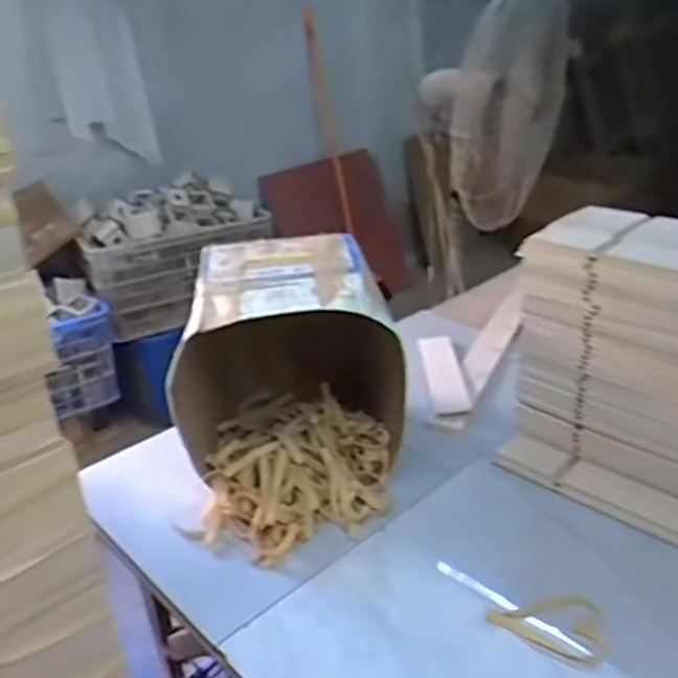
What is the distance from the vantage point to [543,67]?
4.956 ft

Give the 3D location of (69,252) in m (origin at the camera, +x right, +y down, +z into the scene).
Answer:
(-0.849, -0.272, 2.168)

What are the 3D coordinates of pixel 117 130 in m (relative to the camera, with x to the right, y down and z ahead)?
(-0.735, -0.693, 2.285)

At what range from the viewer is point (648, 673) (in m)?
0.665

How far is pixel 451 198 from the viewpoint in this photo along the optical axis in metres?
1.776

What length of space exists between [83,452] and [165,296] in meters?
0.580

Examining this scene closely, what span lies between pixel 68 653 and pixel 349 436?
48.5cm

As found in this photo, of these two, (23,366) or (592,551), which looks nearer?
(23,366)

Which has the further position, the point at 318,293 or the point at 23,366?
the point at 318,293

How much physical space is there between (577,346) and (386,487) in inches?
12.13

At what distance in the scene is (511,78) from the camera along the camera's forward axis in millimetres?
1459

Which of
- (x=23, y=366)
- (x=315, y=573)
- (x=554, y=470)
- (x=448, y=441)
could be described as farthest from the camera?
(x=448, y=441)

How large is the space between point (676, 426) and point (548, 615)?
0.284m

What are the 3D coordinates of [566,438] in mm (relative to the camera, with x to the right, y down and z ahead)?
(311, 137, 941)

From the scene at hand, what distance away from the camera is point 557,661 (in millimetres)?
676

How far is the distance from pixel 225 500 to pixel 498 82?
1067mm

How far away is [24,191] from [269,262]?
1.326m

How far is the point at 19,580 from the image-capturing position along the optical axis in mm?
486

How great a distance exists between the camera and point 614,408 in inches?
34.46

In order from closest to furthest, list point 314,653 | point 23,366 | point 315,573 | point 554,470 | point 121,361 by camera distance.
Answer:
point 23,366, point 314,653, point 315,573, point 554,470, point 121,361

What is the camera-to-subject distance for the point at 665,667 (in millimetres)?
674

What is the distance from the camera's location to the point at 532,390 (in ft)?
3.132

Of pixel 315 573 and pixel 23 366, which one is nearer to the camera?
pixel 23 366
